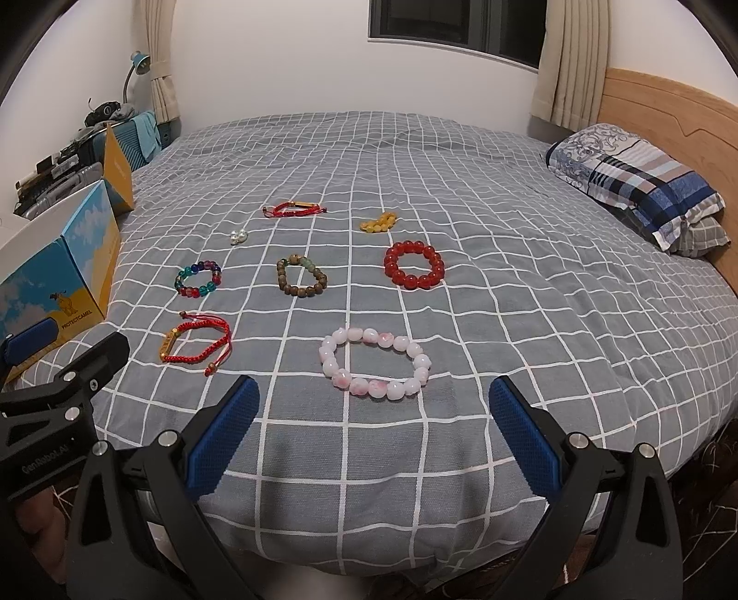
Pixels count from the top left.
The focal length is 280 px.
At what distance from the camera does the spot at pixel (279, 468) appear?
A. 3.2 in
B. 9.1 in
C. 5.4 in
C.
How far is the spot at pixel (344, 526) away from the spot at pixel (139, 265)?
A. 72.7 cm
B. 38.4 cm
B.
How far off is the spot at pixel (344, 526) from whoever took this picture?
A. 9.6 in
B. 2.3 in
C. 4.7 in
C.
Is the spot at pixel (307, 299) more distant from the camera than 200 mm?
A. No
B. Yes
B.
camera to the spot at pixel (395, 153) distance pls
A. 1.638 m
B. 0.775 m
B.
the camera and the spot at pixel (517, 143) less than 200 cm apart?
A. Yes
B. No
A.
